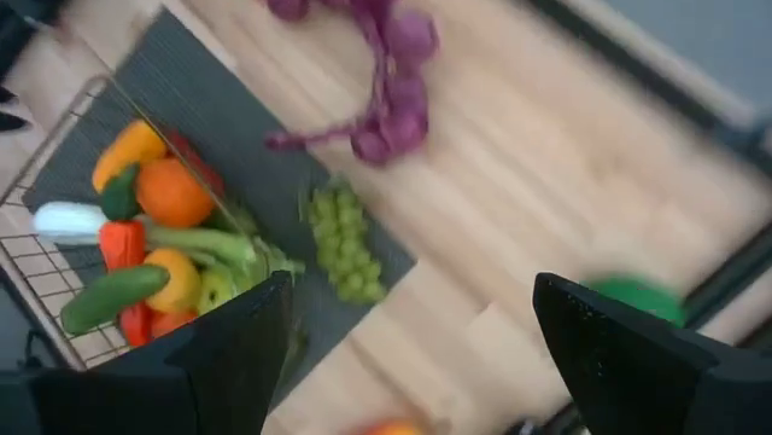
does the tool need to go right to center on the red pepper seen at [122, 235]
no

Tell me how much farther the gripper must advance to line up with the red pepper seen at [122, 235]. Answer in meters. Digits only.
0.257

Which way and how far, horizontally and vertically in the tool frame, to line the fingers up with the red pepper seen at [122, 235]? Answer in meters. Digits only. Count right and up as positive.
-0.265, -0.093

